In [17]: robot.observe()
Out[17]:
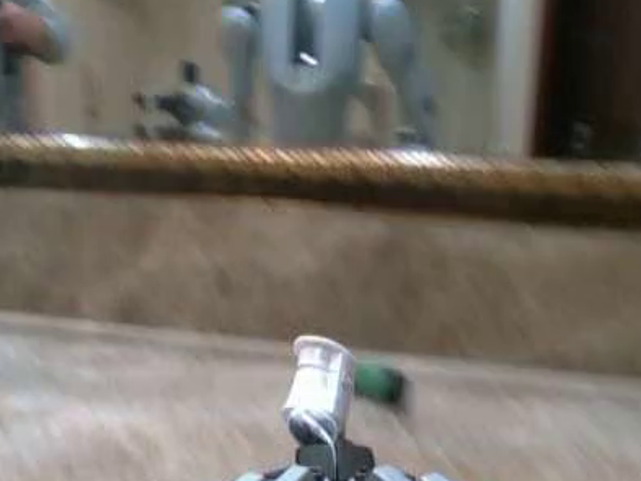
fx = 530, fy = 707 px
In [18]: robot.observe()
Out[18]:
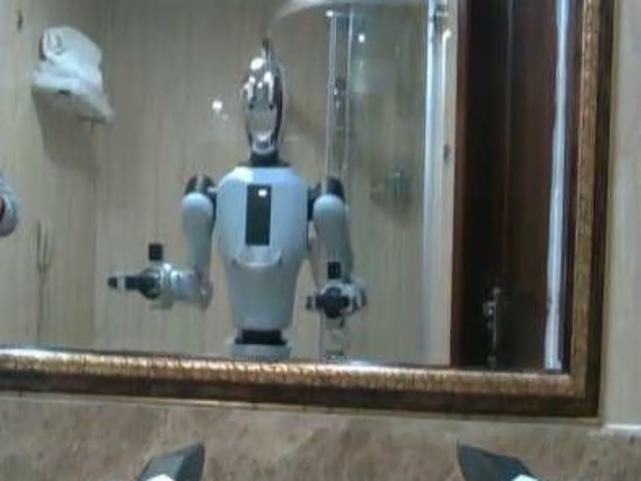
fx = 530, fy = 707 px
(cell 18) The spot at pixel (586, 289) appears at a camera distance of 0.74 m.
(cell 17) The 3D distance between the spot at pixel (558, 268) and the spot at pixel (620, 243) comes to 0.07 m.
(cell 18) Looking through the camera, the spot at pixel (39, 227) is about 2.56 m away.
